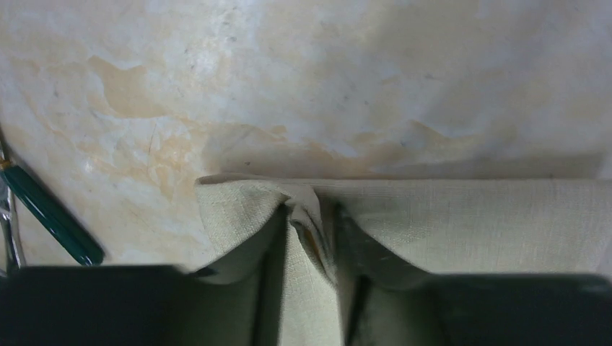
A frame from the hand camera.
The teal handle seen at (54, 216) stays put; if you carried the cloth seen at (462, 226) there, would you move it right or left across the image?
Answer:
left
compared to the teal handle seen at (54, 216), is the cloth seen at (462, 226) closer to or farther from the camera?
Answer:
closer
